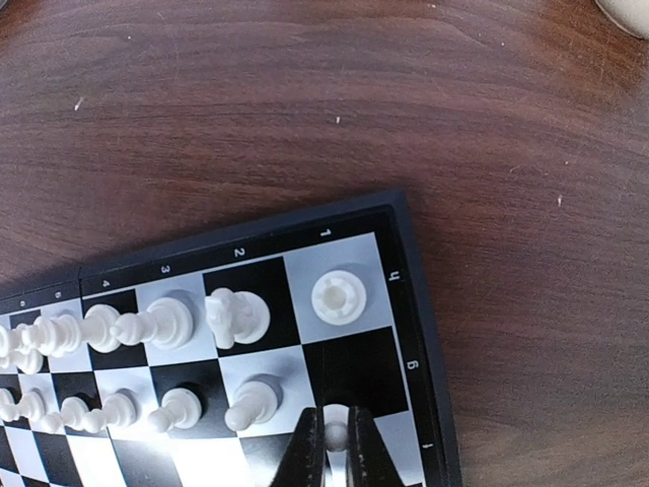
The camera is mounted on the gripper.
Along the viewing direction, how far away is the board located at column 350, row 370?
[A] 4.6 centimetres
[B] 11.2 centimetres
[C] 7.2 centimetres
B
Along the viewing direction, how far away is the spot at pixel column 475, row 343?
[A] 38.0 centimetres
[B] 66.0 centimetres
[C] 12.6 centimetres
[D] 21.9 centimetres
C
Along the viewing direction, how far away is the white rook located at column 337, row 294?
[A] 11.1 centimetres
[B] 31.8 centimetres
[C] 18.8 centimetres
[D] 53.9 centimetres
A
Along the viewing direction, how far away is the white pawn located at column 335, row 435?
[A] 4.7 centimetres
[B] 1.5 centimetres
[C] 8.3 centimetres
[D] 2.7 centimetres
C
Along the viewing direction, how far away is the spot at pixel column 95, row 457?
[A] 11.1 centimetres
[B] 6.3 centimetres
A
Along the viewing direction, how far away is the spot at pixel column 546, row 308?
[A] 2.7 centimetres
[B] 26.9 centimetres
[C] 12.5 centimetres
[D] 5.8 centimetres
C
